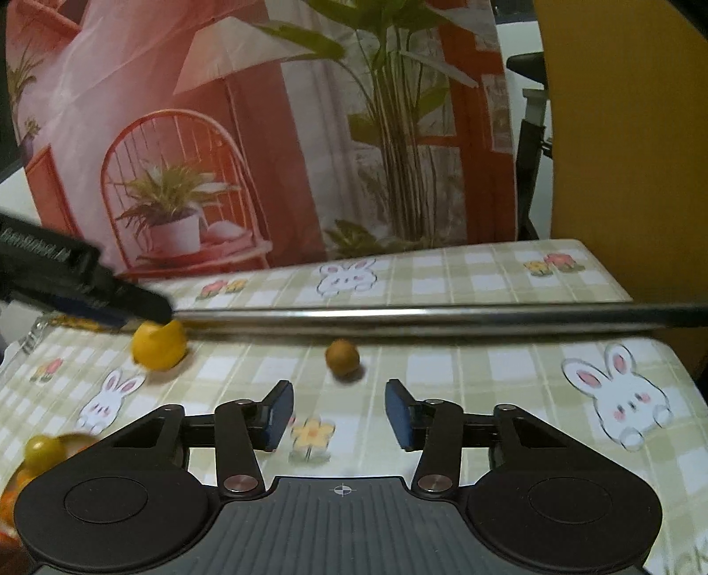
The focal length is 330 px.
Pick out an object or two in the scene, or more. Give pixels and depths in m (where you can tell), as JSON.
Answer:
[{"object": "bowl", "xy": [82, 440], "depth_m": 0.211}, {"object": "yellow-green fruit", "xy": [44, 449]}, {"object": "small brown round fruit", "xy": [342, 358], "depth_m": 0.250}]

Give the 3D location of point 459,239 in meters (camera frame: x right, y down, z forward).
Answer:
(0.230, -0.135, 0.599)

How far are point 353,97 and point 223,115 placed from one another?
0.25 metres

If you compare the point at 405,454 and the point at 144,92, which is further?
the point at 144,92

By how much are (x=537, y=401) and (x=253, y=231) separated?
61.4 centimetres

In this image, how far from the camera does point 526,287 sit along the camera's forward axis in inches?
12.02

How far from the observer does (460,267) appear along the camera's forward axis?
0.37 meters

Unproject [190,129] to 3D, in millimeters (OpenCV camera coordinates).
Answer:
(-299, -357, 537)

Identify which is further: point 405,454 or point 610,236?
point 610,236

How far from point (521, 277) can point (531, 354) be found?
12.4 cm

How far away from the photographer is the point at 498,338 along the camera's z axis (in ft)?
0.84

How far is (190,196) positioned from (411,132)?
0.46 meters

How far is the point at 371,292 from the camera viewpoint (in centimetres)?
36.1

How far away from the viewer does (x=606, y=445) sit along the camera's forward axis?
0.485 feet

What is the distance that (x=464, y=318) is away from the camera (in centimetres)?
25.5

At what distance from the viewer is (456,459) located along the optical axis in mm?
66

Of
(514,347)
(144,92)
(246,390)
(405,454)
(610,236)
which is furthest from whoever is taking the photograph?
(144,92)

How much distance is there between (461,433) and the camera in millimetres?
77
